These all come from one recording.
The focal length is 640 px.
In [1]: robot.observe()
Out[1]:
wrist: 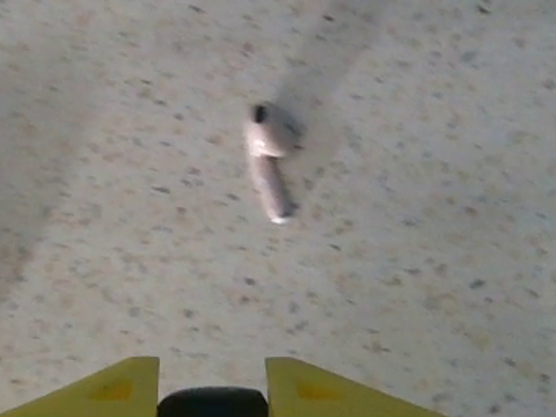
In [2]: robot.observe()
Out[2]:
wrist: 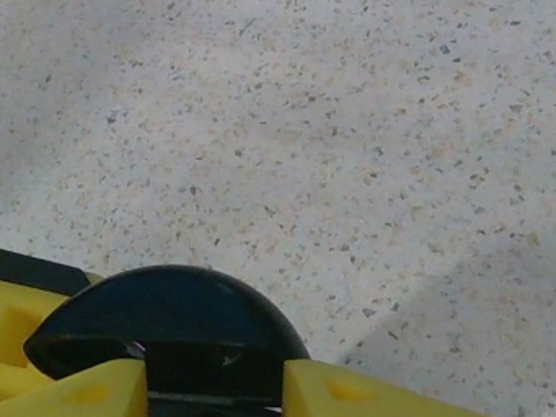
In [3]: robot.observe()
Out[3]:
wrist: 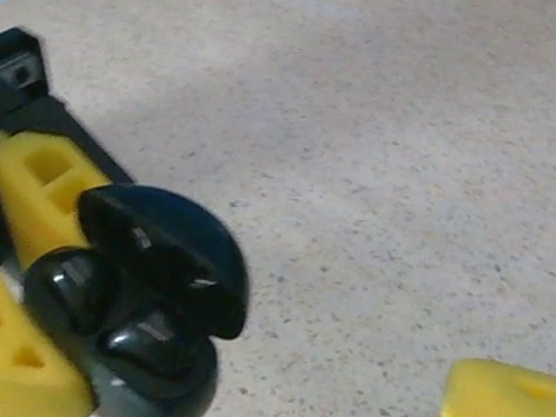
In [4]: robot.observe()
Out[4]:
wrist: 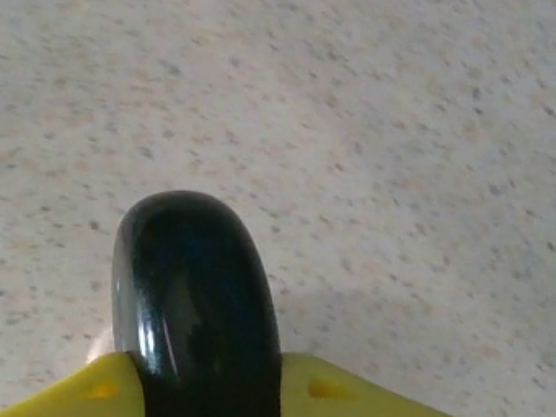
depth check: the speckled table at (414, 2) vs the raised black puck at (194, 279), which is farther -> speckled table
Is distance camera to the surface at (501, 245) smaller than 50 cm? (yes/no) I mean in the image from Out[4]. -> Yes
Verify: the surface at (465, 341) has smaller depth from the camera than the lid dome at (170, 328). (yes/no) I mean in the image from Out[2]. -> No
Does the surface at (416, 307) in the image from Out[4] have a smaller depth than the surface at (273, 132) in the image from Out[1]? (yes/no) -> No
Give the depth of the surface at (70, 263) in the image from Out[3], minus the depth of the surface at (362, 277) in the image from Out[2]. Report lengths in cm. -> -11.4
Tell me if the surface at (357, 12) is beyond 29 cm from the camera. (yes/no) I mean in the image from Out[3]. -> Yes
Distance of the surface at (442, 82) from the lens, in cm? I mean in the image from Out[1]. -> 17.3
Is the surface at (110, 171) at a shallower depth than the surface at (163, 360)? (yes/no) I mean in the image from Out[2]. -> No
